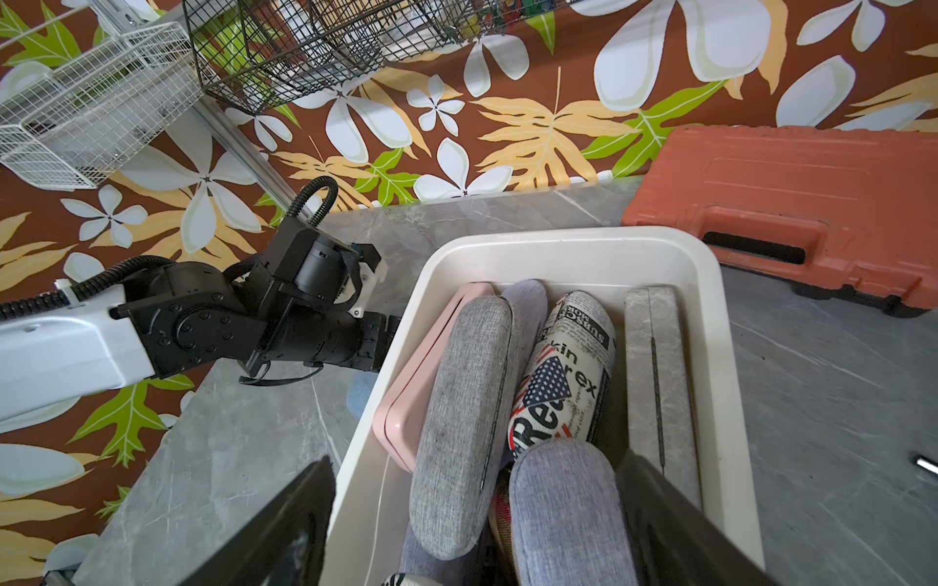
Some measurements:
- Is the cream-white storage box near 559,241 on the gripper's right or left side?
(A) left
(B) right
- B
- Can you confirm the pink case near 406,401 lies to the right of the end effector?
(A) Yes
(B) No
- B
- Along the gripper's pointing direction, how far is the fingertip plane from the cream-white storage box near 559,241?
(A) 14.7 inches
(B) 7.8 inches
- B
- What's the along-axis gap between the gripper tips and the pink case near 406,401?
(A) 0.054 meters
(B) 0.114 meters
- B
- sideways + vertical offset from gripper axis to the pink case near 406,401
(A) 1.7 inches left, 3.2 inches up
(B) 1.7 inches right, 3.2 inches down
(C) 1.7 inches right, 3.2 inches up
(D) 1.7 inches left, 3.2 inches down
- D
